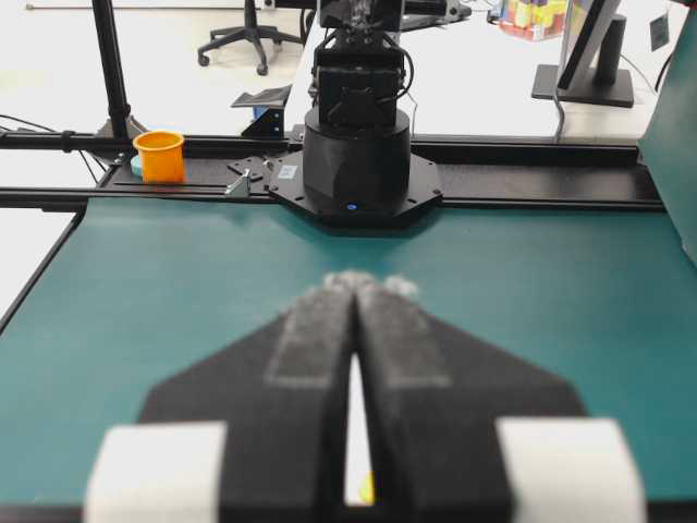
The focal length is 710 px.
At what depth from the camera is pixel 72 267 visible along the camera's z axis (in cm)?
71.3

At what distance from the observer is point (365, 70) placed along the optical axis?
27.99 inches

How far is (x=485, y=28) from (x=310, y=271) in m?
1.19

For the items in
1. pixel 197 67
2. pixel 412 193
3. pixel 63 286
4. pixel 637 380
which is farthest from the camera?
pixel 197 67

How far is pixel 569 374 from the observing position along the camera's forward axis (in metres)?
0.58

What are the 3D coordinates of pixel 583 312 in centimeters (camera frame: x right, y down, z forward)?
(22.2, 3.7, 65.6)

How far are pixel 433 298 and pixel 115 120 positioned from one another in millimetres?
579

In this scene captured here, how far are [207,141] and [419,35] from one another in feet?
2.68

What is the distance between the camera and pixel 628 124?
3.665 feet

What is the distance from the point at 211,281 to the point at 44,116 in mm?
2292

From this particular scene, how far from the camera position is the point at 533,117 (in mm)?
1138

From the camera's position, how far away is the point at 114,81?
974 mm

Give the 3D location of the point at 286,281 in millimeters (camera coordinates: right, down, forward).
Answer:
(-56, 10, 696)

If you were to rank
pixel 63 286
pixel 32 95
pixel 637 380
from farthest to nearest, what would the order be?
pixel 32 95 > pixel 63 286 > pixel 637 380

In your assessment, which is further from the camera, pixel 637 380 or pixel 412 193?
pixel 412 193

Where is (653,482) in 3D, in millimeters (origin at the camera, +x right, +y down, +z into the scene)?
(211, 143, 481)

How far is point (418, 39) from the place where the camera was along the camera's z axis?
1588 mm

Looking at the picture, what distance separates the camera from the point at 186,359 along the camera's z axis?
0.59 meters

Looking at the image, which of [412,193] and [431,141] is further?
[431,141]

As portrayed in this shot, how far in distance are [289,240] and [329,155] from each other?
0.339ft

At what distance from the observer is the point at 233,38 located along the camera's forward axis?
388.4cm

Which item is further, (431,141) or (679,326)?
(431,141)

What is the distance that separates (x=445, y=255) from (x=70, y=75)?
2.88 m
